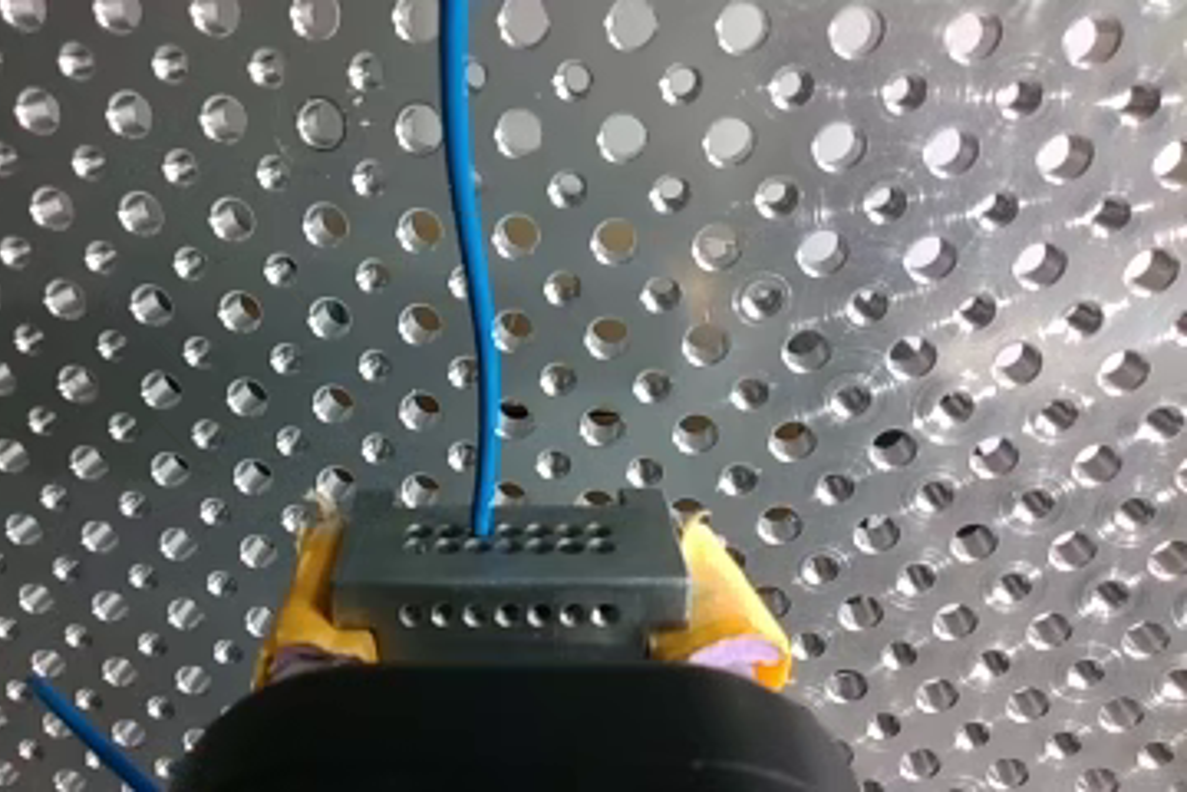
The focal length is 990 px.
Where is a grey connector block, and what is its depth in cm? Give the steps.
Position in the image: (552, 592)
Edges: (334, 579), (687, 574)
Size in the image = sqrt((687 - 334)^2 + (579 - 574)^2) = 353 px
True size: about 4.0 cm
Distance from the camera = focal length * true size / size in the image = 990 * 4.0 / 353 = 11.2 cm
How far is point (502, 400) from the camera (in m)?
0.217
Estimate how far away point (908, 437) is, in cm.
20.9
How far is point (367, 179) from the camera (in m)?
0.205
